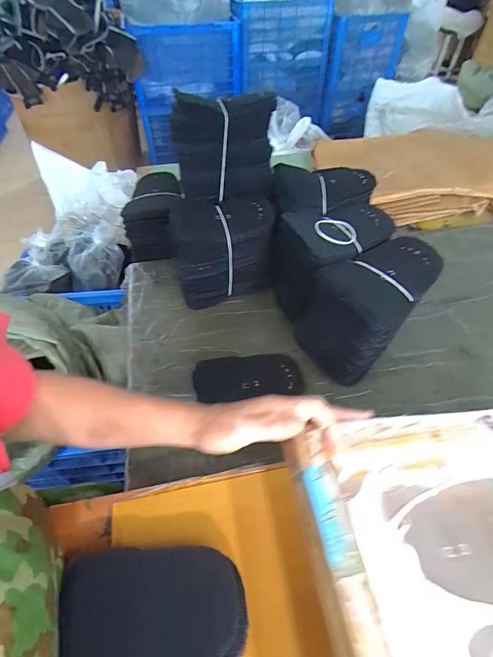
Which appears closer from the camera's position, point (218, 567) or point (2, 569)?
point (2, 569)

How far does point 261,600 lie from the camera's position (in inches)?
12.24

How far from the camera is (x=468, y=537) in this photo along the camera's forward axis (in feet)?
0.99

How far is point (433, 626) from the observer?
0.25 meters

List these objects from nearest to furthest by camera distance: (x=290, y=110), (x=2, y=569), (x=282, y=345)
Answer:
(x=2, y=569) → (x=282, y=345) → (x=290, y=110)

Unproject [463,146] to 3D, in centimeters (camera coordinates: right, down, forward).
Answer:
(58.8, -49.3, 94.7)

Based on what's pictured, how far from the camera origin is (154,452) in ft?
1.42

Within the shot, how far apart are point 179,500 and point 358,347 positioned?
263mm

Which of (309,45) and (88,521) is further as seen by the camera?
(309,45)

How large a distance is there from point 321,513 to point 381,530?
67mm

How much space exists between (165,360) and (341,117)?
2.57 metres

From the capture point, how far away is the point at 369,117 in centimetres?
160.3

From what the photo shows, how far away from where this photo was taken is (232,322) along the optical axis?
56.4cm

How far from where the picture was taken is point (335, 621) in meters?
0.23

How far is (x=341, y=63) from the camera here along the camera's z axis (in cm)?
218.5

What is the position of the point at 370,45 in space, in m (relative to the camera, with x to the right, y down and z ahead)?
(0.769, -1.757, 2.164)

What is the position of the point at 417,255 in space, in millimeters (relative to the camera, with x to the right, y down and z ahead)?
(215, -92, 440)

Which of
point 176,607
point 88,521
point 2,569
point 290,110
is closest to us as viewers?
point 2,569

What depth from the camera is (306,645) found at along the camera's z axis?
11.38 inches

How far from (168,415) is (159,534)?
0.408ft

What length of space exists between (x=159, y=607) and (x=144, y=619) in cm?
1.4

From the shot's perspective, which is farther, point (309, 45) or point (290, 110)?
point (309, 45)

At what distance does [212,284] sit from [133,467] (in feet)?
0.92
